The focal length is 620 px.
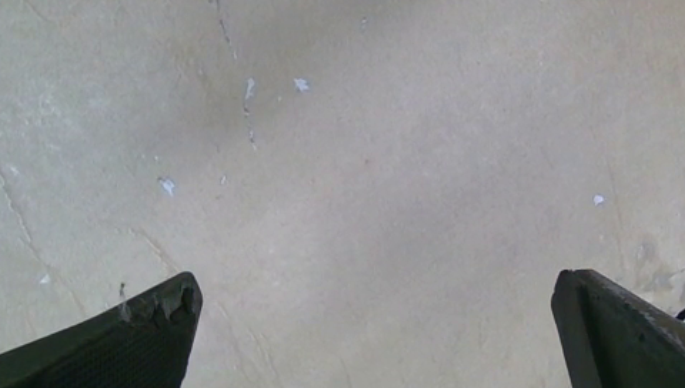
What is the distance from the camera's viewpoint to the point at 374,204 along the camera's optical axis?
0.950ft

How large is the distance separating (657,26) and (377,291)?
0.631 feet

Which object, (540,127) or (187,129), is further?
(540,127)

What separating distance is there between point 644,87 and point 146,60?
0.772 feet

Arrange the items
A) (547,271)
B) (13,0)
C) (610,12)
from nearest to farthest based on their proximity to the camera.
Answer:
(13,0) < (610,12) < (547,271)

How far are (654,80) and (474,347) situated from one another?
16.8 cm

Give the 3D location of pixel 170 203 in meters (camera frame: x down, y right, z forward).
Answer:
(0.004, -0.072, 0.274)

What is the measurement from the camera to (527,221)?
30.6 cm

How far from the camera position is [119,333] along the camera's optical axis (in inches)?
4.51

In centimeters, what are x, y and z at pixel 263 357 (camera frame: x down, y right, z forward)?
(7.8, -3.7, 30.2)

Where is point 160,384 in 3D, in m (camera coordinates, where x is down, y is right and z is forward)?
(0.039, -0.037, 0.132)

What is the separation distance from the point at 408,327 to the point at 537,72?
142 mm

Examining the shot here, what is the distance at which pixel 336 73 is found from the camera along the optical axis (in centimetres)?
27.0

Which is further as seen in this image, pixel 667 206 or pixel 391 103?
pixel 667 206

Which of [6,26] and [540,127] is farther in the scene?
[540,127]

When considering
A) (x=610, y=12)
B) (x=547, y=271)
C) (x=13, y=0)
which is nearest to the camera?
(x=13, y=0)

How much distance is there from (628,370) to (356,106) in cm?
18.6

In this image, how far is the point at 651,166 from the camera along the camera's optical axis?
310mm

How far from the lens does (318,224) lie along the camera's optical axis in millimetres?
288

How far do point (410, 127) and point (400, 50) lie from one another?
3.5 centimetres

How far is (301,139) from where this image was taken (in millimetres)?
275

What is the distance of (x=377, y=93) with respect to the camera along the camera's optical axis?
0.902 feet

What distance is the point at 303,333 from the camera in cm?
30.2
